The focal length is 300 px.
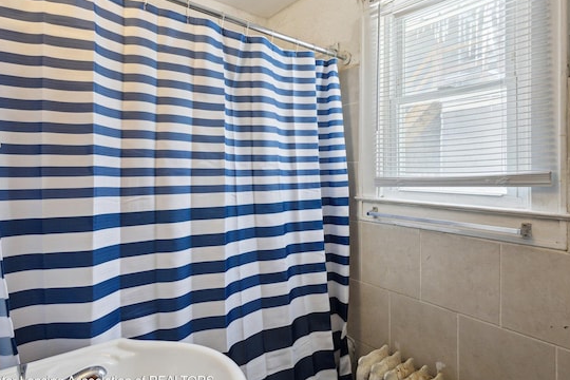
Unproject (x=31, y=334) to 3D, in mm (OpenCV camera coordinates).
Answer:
(-680, 384, 817)

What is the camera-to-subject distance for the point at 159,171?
981 millimetres

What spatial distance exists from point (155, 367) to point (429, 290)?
3.22 feet

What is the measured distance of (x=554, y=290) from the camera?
93 cm

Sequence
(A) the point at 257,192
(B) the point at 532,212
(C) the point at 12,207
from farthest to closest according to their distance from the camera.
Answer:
(A) the point at 257,192, (B) the point at 532,212, (C) the point at 12,207

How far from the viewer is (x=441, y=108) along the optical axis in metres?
1.18

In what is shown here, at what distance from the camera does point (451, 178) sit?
1.13 meters

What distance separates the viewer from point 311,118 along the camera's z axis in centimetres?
140

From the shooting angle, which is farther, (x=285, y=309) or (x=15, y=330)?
(x=285, y=309)

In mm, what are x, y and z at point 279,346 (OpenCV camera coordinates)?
(-26, 646, 1287)

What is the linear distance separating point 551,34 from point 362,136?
71 cm

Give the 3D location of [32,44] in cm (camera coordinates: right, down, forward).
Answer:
(-66, -38, 76)

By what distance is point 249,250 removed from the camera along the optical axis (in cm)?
123

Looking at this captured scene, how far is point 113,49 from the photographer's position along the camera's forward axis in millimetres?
895

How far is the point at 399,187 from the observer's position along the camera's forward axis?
4.28 ft

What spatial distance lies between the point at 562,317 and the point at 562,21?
2.83ft

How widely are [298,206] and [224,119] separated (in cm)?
51

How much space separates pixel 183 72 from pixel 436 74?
96cm

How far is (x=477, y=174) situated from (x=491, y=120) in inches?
7.5

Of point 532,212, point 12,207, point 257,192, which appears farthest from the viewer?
point 257,192

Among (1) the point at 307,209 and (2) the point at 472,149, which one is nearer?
(2) the point at 472,149

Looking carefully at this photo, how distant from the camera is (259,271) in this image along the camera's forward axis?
49.5 inches
